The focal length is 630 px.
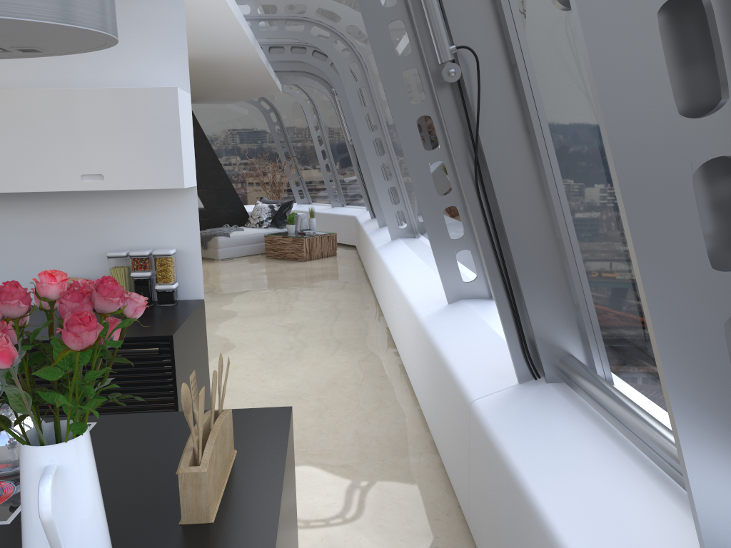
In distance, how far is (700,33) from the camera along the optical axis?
1202 mm

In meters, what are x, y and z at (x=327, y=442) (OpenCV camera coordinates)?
(-0.23, 1.00, 3.76)

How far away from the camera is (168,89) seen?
3.22m

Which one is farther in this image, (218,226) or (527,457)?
(218,226)

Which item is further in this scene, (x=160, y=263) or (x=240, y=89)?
(x=240, y=89)

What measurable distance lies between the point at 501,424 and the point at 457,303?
5.81ft

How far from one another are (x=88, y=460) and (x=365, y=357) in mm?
4225

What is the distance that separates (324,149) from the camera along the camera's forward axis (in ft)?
42.3

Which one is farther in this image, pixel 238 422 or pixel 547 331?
pixel 547 331

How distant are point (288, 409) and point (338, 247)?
34.5 feet

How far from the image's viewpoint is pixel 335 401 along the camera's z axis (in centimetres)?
441

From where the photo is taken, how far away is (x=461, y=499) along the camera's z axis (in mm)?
2898

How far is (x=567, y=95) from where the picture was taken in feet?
6.61

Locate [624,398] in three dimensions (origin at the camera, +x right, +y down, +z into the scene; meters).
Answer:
(0.85, 0.41, 2.08)

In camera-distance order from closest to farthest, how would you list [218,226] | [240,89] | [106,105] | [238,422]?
[238,422]
[106,105]
[240,89]
[218,226]

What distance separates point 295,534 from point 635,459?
1070 mm

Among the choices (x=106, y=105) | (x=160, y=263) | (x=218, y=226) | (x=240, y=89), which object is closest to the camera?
(x=106, y=105)

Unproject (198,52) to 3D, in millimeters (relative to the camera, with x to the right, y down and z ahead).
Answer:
(-1885, -2507, 7159)

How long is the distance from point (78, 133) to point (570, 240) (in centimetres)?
246

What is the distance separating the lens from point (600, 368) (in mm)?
2519

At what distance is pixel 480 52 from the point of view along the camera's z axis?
7.65 ft

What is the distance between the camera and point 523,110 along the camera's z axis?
2.38 m

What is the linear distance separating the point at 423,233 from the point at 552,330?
441cm
